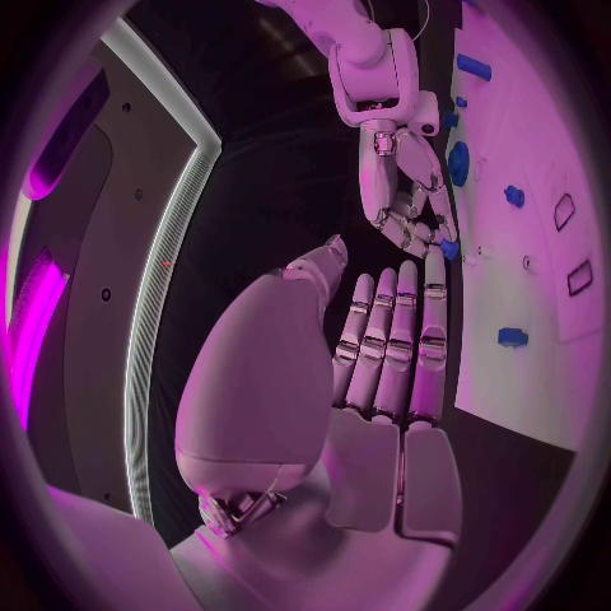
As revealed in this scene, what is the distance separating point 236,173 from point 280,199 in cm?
58.8

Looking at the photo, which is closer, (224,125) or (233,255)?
(233,255)

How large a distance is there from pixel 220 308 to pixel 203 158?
132.0 centimetres

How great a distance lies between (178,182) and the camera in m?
1.091

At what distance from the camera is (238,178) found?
3.535ft

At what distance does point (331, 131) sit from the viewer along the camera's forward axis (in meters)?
0.866

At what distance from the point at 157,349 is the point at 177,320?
1.127 ft

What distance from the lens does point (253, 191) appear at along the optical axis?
969 mm

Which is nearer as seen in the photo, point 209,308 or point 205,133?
point 209,308

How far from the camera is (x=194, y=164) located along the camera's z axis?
1.177 m

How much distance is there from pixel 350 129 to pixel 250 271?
0.901m

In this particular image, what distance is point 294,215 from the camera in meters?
0.805

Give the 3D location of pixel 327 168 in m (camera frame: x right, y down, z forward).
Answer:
(0.101, -0.583, 0.805)

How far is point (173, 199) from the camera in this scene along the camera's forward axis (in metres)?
1.078

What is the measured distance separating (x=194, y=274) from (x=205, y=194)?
2.188 ft

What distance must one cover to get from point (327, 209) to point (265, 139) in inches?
34.66

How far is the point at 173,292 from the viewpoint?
1061mm

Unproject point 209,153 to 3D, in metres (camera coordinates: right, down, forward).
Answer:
(-0.973, -1.200, 1.279)

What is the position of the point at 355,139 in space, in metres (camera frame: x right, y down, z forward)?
(0.267, -0.757, 0.787)

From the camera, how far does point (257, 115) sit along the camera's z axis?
1155 mm
